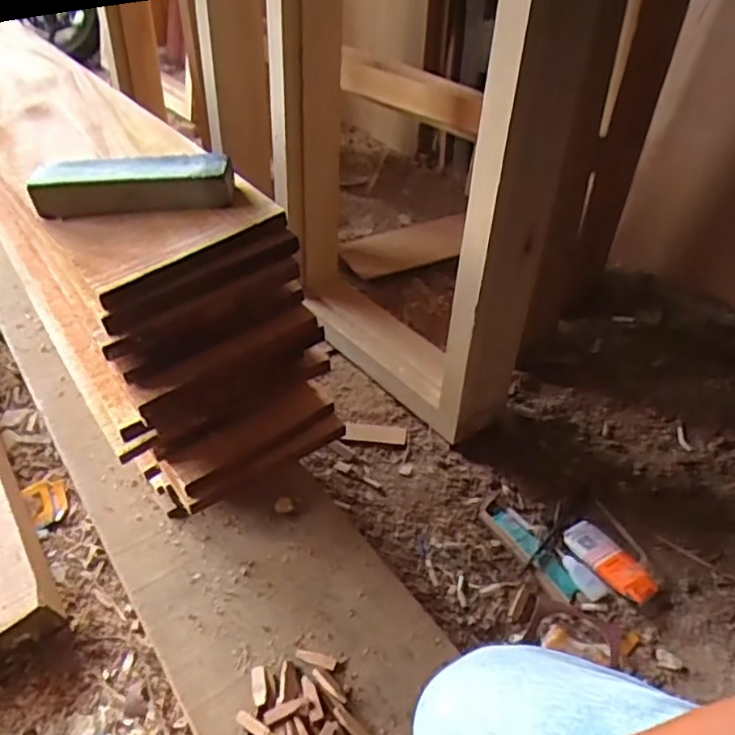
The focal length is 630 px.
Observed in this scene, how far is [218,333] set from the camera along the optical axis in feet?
2.02

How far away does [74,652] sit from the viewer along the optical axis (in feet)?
2.47

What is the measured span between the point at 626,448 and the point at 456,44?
0.81m

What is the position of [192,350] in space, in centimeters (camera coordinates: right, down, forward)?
(-16.7, -1.7, 60.2)

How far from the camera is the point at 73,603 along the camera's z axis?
79.1cm

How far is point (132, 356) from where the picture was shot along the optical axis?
1.863 feet

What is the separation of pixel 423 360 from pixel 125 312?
566mm

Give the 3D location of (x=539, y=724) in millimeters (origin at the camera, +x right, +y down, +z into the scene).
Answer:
(107, 222, 393)

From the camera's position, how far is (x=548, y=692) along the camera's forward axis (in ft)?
1.35

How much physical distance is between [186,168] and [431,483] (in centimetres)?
53.8

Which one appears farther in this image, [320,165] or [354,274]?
[354,274]

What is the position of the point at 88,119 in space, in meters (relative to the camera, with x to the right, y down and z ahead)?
(-0.356, -0.317, 0.808)

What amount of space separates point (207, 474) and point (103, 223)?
0.913 ft

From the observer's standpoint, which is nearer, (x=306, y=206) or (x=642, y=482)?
(x=642, y=482)

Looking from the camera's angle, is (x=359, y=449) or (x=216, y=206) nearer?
(x=216, y=206)

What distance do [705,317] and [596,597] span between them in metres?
0.63

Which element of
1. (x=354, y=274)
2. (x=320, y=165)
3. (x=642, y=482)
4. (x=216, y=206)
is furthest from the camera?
(x=354, y=274)

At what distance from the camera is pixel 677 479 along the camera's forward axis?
91.9cm

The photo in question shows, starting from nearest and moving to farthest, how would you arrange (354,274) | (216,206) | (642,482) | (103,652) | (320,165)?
(216,206), (103,652), (642,482), (320,165), (354,274)

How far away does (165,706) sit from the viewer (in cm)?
69.1

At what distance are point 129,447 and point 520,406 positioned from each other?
2.002ft

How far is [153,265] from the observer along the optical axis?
0.57 m

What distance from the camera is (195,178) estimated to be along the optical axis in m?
0.61
